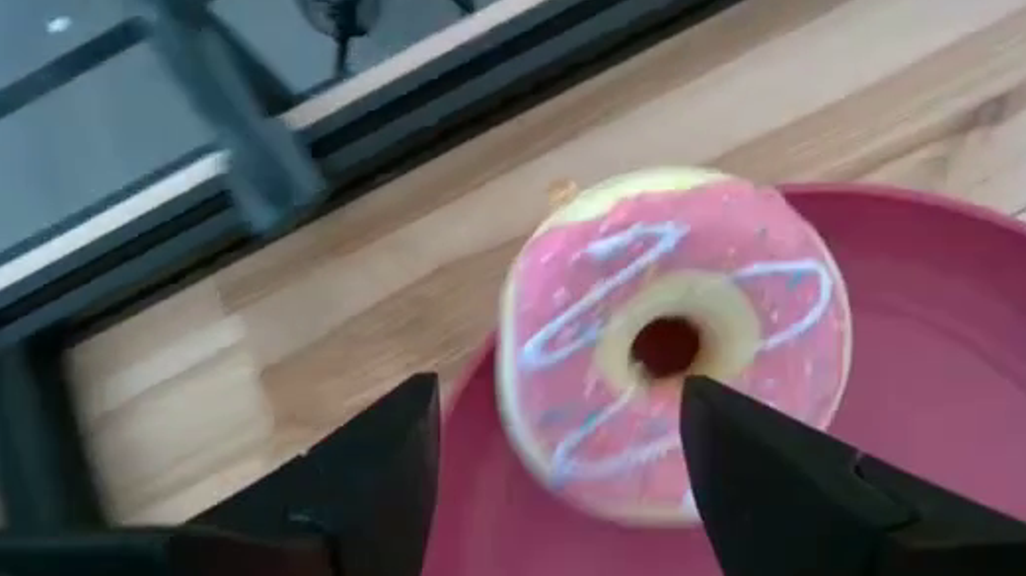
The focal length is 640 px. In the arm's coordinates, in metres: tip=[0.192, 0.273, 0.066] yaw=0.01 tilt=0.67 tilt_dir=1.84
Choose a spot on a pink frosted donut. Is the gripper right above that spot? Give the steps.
Pink frosted donut: pixel (669, 340)
Spot straight below the gripper: (580, 425)
Offset right in the image ≈ 0.020 m
Offset up in the image ≈ 0.019 m
Image right, in the arm's axes = (cos(yaw), sin(yaw)) = (cos(0.01), sin(0.01)) = (1.000, 0.010)
Image up, in the arm's axes = (-sin(yaw), cos(yaw)) = (-0.010, 1.000)
Move = offset right × image right + offset up × image up = 0.020 × (1.000, 0.010) + 0.019 × (-0.010, 1.000) = (0.020, 0.019) m
Target = tip + move = (0.192, 0.273) + (0.020, 0.019) = (0.212, 0.292) m
Length of the move = √(0.020² + 0.019²) = 0.028 m
Lined up (within 0.02 m)? 0.028 ≥ 0.02, so no
